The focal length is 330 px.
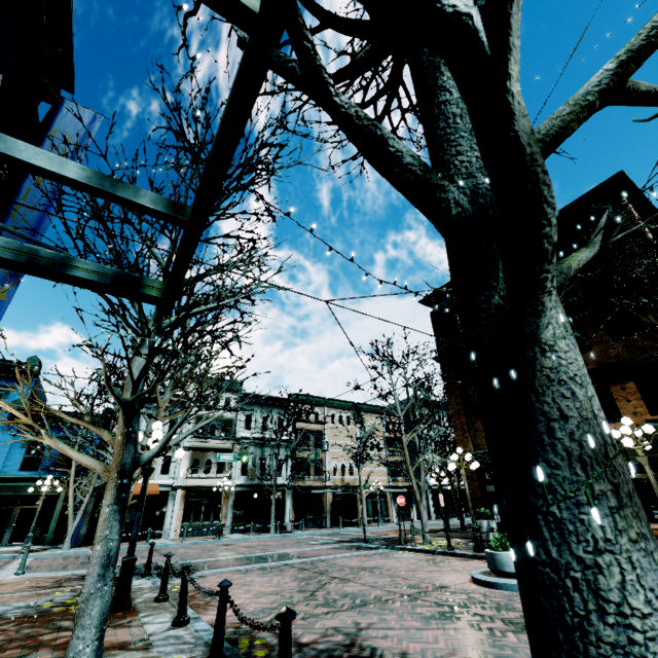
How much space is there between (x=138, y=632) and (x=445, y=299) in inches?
813

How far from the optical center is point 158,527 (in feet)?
76.4

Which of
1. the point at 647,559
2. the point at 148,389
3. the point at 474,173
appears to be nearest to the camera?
the point at 647,559

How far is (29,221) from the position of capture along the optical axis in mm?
5242

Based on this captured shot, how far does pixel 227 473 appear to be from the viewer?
2731 cm

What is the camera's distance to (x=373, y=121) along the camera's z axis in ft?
3.57

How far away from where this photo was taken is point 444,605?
21.8 ft

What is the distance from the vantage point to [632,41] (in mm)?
1121

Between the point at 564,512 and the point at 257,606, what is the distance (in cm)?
857

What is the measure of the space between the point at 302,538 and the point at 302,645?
1918cm

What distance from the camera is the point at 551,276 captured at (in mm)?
868

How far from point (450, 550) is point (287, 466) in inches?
767

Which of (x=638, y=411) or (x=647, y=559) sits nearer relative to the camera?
(x=647, y=559)

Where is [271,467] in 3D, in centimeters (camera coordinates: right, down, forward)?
(-505, 1223, 2909)

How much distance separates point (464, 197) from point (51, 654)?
299 inches

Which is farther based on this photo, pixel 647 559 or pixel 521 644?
pixel 521 644

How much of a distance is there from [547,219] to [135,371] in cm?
575

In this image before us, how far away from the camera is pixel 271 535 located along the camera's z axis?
23156mm

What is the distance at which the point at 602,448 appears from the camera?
81cm

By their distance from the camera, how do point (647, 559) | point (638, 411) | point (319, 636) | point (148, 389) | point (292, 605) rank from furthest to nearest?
point (638, 411) > point (292, 605) > point (319, 636) > point (148, 389) > point (647, 559)

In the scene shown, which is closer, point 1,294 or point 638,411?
point 1,294

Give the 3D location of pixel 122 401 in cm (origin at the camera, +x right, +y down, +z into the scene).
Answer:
(-284, 100, 453)

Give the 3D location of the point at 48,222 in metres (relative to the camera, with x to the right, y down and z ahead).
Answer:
(-4.59, -1.74, 5.39)
